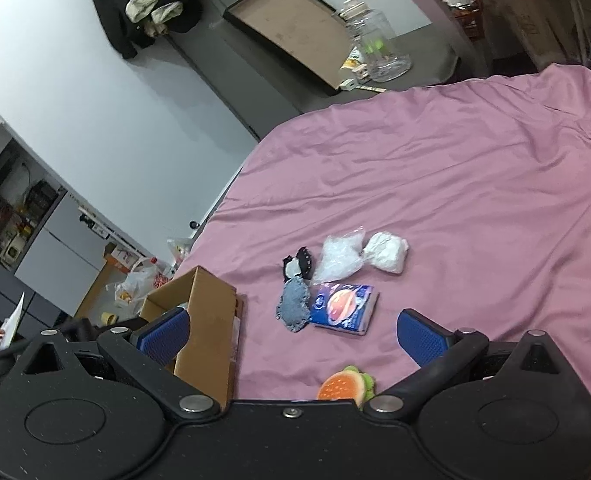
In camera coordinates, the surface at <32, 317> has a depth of 226 cm.
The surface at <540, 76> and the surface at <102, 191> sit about 163 cm from each other.
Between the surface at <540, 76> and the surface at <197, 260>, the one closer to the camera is the surface at <540, 76>.
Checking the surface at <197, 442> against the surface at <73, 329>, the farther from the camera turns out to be the surface at <73, 329>.
